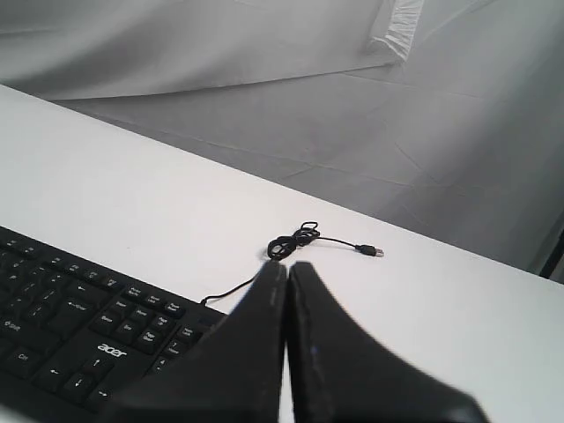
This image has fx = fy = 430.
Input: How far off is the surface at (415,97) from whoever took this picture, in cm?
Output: 110.6 centimeters
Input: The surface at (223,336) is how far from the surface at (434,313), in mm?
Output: 515 millimeters
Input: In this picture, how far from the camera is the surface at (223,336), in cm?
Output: 7.7 centimeters
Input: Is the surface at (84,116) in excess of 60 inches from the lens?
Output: nope
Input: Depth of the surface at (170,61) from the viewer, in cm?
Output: 121.2 centimeters
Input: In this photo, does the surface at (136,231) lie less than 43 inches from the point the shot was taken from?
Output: yep
